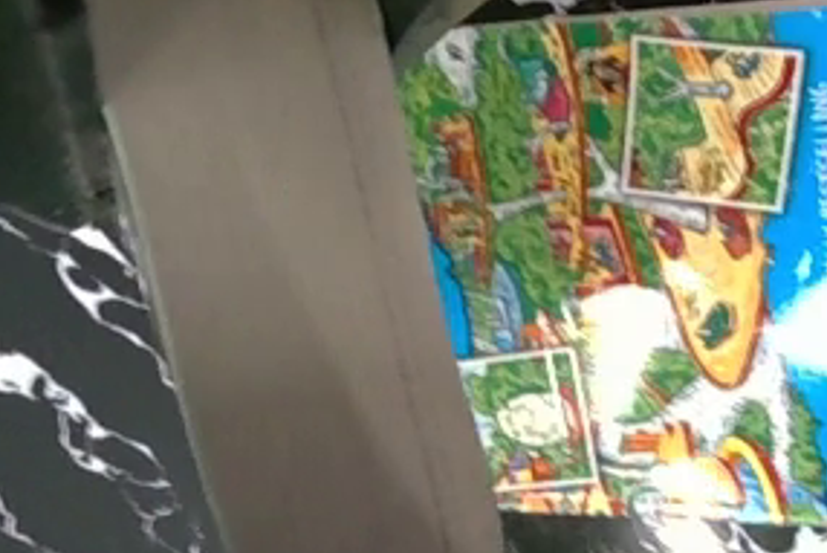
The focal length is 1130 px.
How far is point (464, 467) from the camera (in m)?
0.091
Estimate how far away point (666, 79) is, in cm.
25.9
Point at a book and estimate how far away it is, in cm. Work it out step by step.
Position in the image: (721, 221)
Edge pixels: (694, 514), (716, 8)
Apparent size = √((716 - 694)² + (514 - 8)²) = 506 px
Physical size ≈ 12.6 cm
Depth = focal length × physical size / apparent size = 1130 × 12.6 / 506 = 28.1 cm
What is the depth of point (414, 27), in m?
0.092
